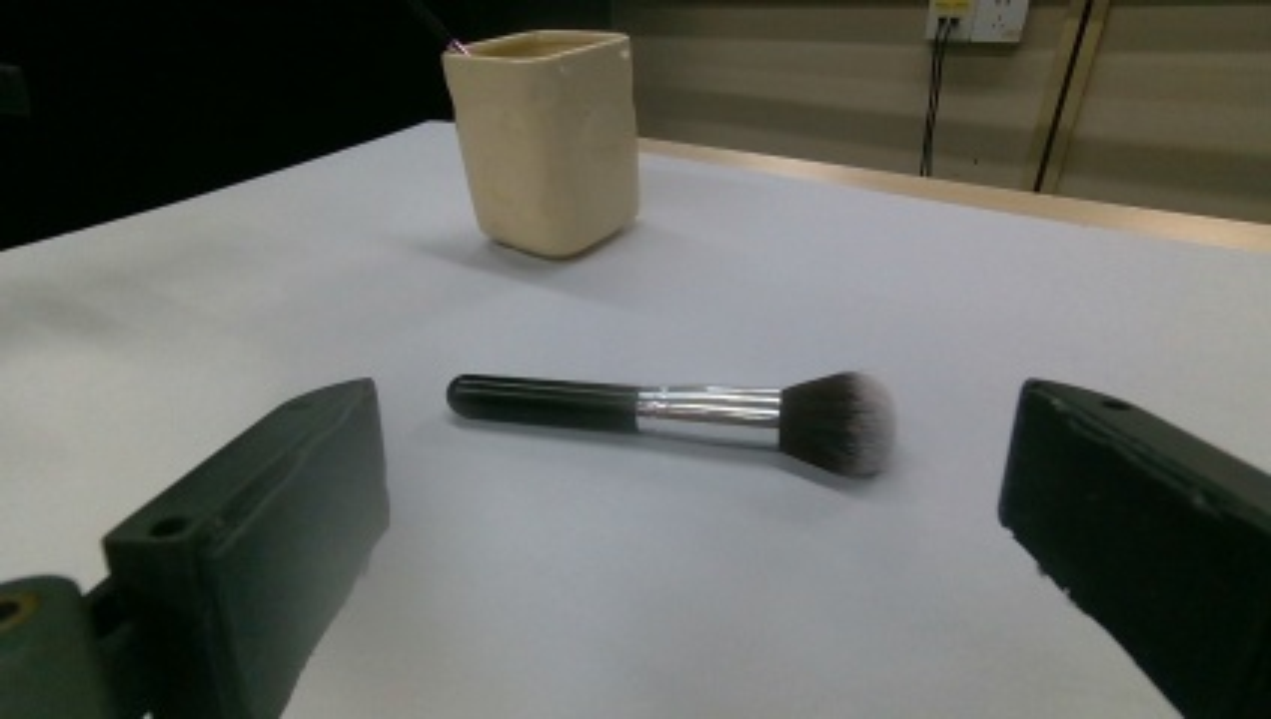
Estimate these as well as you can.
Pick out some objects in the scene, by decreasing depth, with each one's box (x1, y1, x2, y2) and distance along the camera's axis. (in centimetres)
- beige ceramic cup: [444, 30, 638, 258], 32.3 cm
- black makeup brush: [447, 371, 893, 476], 21.0 cm

